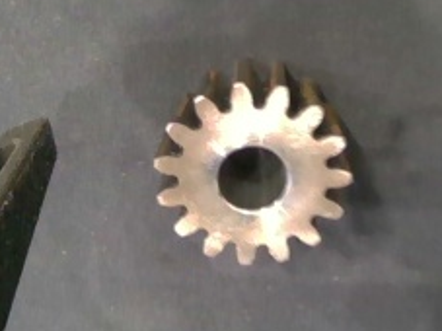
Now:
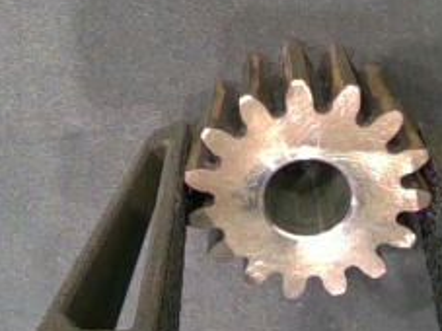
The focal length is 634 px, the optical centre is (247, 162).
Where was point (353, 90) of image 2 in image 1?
[283, 89]
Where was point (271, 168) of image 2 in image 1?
[221, 154]
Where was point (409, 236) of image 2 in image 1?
[337, 209]
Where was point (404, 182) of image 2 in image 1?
[328, 163]
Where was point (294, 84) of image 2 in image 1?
[237, 86]
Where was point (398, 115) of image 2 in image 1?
[319, 110]
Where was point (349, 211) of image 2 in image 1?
[286, 188]
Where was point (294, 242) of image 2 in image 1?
[244, 216]
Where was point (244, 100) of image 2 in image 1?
[198, 100]
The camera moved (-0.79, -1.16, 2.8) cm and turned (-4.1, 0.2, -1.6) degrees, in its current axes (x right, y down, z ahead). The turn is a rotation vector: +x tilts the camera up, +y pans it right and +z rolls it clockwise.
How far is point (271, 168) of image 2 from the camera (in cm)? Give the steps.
In image 1: (221, 154)
Lens distortion: small
Corrected for the turn = (221, 154) rotated by (4.1, -0.2, 1.6) degrees = (220, 108)
Parallax in y = 108 - 168 = -60 px
Pixels from centre = 108 - 162 = -54 px
Depth = (focal length * move down - pixels from centre * move ahead) / parallax = (634 * (-1.16) - (-54) * 2.8) / (-60) = (-735.44 - (-151.2)) / (-60) = -584.24 / (-60) = 9.7 cm
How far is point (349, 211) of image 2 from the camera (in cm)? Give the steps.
In image 1: (286, 188)
Lens distortion: small
Corrected for the turn = (286, 188) rotated by (4.1, -0.2, 1.6) degrees = (284, 144)
Parallax in y = 144 - 211 = -67 px
Pixels from centre = 144 - 162 = -18 px
Depth = (focal length * move down - pixels from centre * move ahead) / parallax = (634 * (-1.16) - (-18) * 2.8) / (-67) = (-735.44 - (-50.4)) / (-67) = -685.04 / (-67) = 10.2 cm
